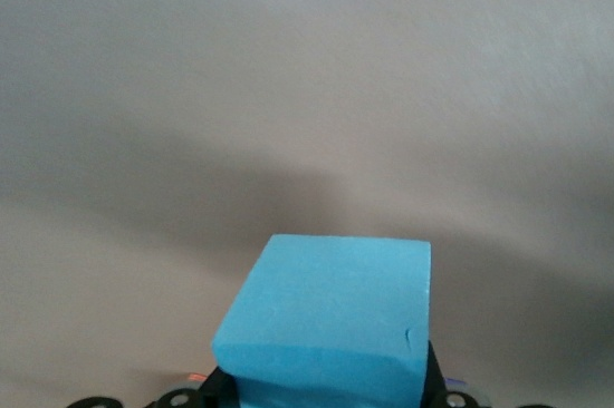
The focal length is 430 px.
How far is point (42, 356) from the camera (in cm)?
29.6
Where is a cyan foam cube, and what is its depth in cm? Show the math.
Location: (320, 339)
Edge pixels: (213, 351), (425, 358)
Size in the image = √((425 - 213)² + (358 - 351)²) = 212 px
True size ≈ 6.1 cm
Distance from the camera = focal length × true size / size in the image = 430 × 6.1 / 212 = 12.4 cm
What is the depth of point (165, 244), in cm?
26.6
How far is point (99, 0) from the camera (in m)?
0.217
